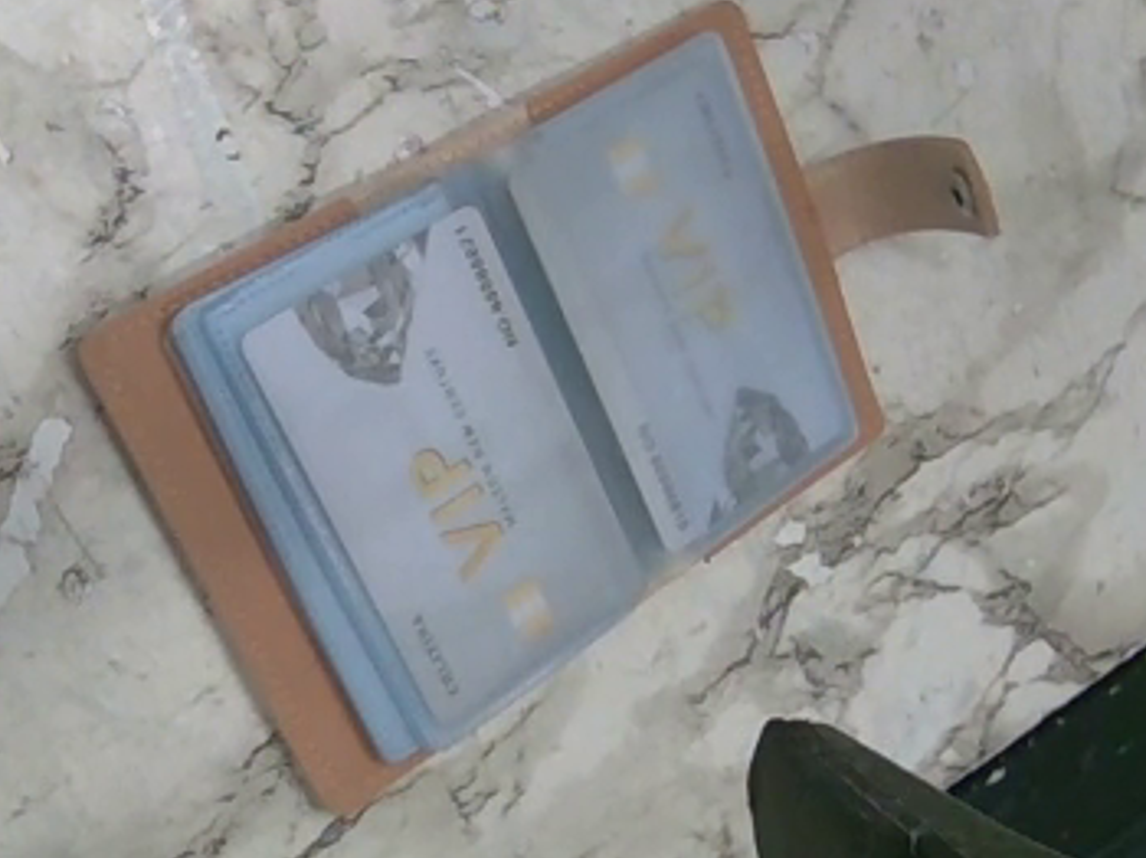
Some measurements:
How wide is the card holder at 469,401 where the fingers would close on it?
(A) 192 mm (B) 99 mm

(B) 99 mm

